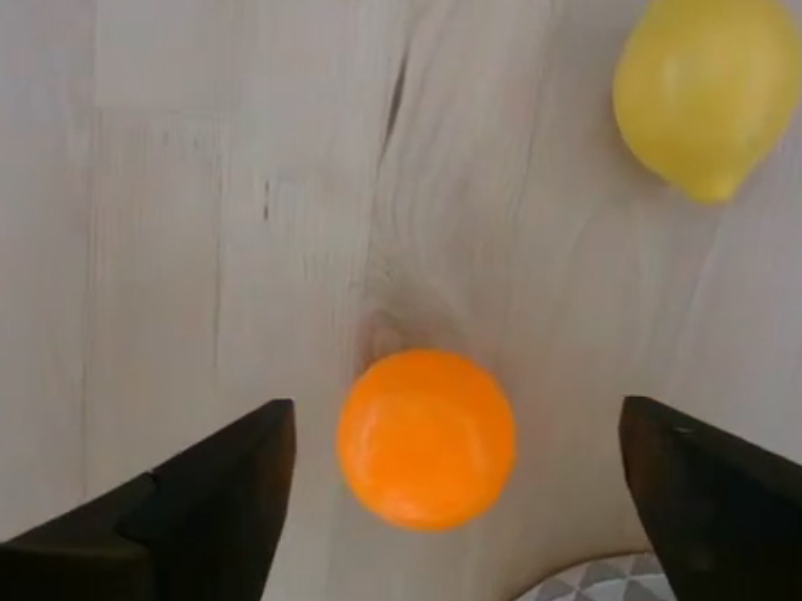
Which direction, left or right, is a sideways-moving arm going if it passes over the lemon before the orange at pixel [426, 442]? left
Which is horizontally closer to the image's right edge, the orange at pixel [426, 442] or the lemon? the lemon
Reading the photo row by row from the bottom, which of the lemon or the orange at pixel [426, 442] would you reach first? the orange
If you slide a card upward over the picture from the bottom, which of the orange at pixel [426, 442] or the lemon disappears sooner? the orange
